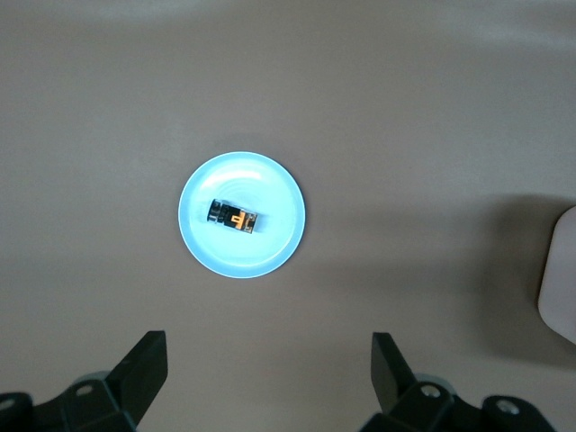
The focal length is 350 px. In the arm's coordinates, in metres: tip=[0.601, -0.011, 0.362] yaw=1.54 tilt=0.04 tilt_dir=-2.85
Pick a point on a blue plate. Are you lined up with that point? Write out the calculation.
Blue plate: at (245, 179)
Spot straight below the gripper: (287, 250)
Error right in the image ≈ -0.061 m
Error up in the image ≈ 0.105 m
Image right, in the arm's axes = (cos(yaw), sin(yaw)) = (cos(1.54), sin(1.54)) = (0.031, 1.000)
Image up, in the arm's axes = (-sin(yaw), cos(yaw)) = (-1.000, 0.031)
Move = error right * image right + error up * image up = -0.061 * (0.031, 1.000) + 0.105 * (-1.000, 0.031) = (-0.107, -0.058) m
New position = tip + move = (0.601, -0.011) + (-0.107, -0.058) = (0.494, -0.069) m
Length of the move = sqrt((-0.107)^2 + (-0.058)^2) = 0.122 m
Lined up (within 0.02 m)? 0.122 >= 0.02, so no
